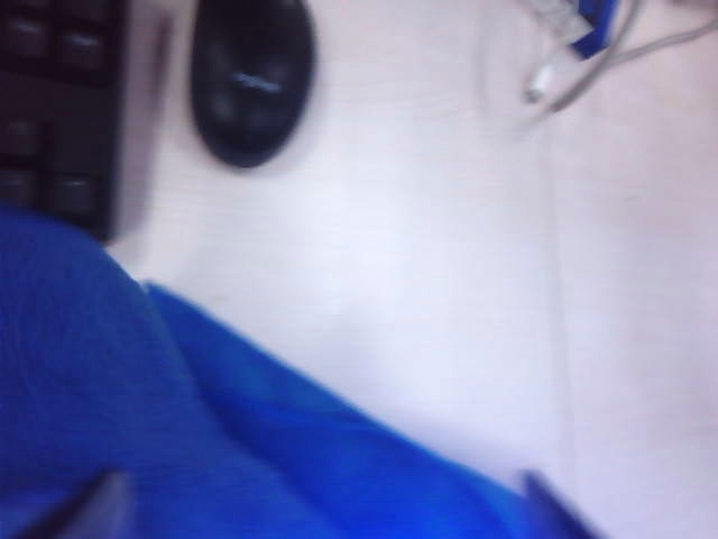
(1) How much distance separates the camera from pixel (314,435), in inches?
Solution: 9.6 in
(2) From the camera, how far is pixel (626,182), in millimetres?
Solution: 422 mm
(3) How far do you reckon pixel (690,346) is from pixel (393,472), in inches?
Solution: 12.0 in
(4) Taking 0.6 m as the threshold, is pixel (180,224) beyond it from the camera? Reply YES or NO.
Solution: NO
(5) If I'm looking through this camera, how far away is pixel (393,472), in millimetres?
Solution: 258 mm
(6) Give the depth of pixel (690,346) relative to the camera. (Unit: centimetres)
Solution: 42.4 cm
